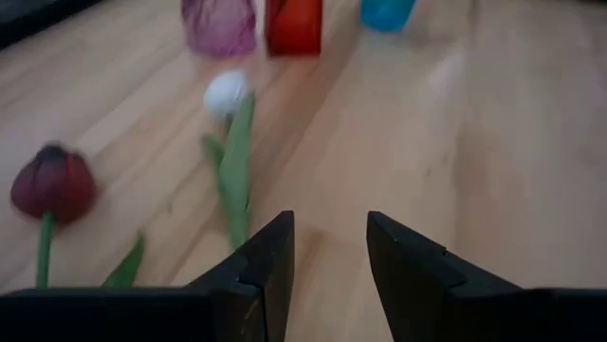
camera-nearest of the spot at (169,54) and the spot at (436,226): The spot at (436,226).
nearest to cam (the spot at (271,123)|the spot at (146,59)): The spot at (271,123).
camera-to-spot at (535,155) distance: 9 inches.
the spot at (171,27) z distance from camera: 12 inches.
